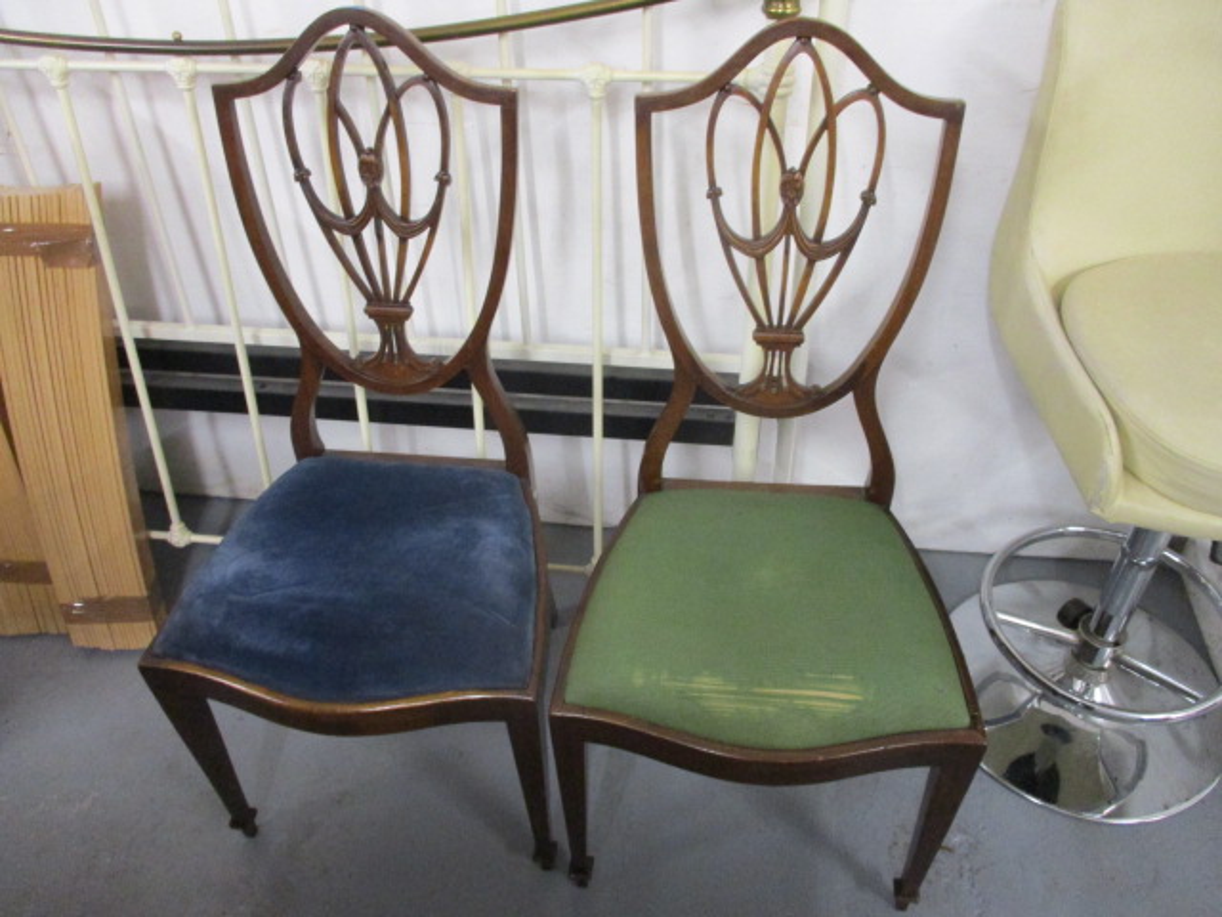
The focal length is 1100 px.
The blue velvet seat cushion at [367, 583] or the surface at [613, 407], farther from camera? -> It would be the surface at [613, 407].
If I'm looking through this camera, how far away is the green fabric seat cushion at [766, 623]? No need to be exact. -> 124 centimetres from the camera.
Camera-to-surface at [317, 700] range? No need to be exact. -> I'd say 123 centimetres.
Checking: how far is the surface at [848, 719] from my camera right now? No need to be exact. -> I'd say 117 centimetres.
